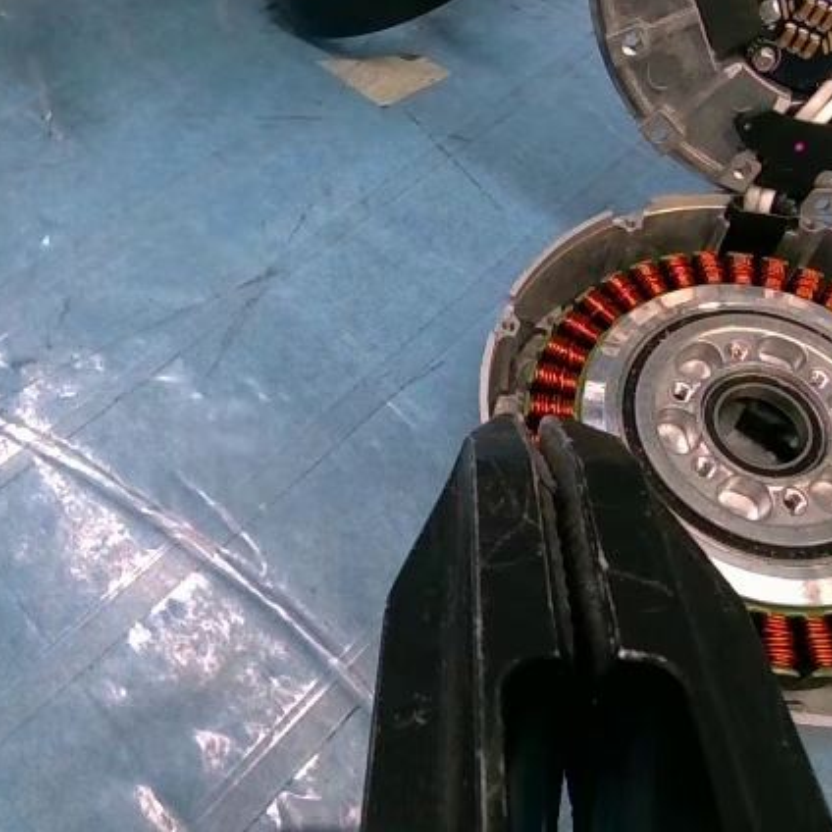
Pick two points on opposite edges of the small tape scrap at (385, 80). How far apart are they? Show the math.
Physical size ≈ 2.9 cm
Opposite edges: (342, 81), (442, 79)
Size in pixels = √((442 − 342)² + (81 − 79)²) = 100 px
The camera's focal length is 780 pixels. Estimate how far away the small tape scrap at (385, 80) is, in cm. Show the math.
Distance from the camera = focal length × physical size / size in pixels = 780 × 2.9 / 100 = 22.6 cm
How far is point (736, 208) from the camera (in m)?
0.152
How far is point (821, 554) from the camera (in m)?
0.119
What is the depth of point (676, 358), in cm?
13.8
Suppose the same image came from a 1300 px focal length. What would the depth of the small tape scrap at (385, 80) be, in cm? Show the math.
Distance from the camera = focal length × physical size / size in pixels = 1300 × 2.9 / 100 = 37.7 cm
